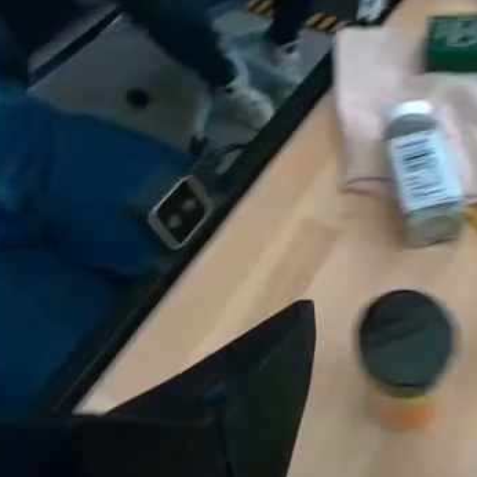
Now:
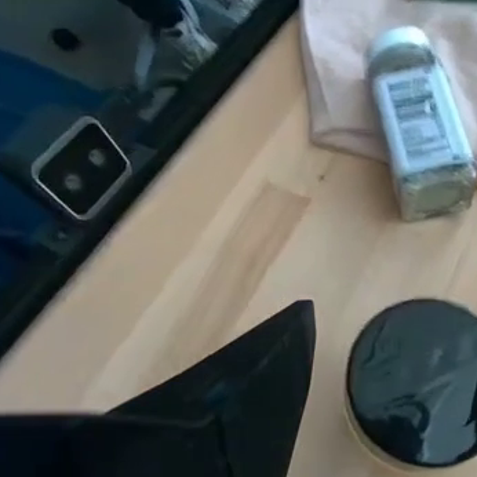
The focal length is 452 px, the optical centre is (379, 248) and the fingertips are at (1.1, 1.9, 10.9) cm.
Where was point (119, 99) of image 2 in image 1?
[202, 161]
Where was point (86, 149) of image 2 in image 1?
[181, 199]
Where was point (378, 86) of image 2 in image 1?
[390, 146]
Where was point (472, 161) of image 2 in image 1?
[462, 200]
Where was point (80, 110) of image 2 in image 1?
[180, 172]
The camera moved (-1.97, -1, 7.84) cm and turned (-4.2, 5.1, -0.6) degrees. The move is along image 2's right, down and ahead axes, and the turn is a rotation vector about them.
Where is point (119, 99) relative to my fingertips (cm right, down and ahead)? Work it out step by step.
In image 1: (202, 161)
Lens distortion: small, but the point shifts too little to triangulate reliably
Estimated depth ≈ 25.0 cm
Right of the camera = (x − centre x) × depth / focal length = (119 − 379) × 25.0 / 452 = -14.4 cm
Down from the camera = (y − centre y) × depth / focal length = (99 − 248) × 25.0 / 452 = -8.2 cm
Offset = (right, down, depth) − fingertips = (-14.4, -8.2, 25.0) − (1.1, 1.9, 10.9) = (-15.5, -10.1, 14.1) cm
Is that point where the fingertips would close? no
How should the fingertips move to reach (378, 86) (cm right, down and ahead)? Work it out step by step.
In image 1: (390, 146)
Lens distortion: small
Corrected for the turn = (390, 146) rotated by (4.2, -5.1, 0.6) degrees = (351, 110)
Shift in x = 351 − 378 = -27 px
Pixels from centre = 351 − 379 = -28 px
Depth = (focal length × move right − pixels from centre × move ahead) / shift = (452 × (-1.97) − (-28) × 7.84) / (-27) = (-890.44 − (-219.52)) / (-27) = -670.92 / (-27) = 24.8 cm
Right of the camera = (x − centre x) × depth / focal length = (378 − 379) × 24.8 / 452 = -0.1 cm
Down from the camera = (y − centre y) × depth / focal length = (86 − 248) × 24.8 / 452 = -8.9 cm
Offset = (right, down, depth) − fingertips = (-0.1, -8.9, 24.8) − (1.1, 1.9, 10.9) = (-1.2, -10.8, 13.9) cm
Is that point where the fingertips would close? no
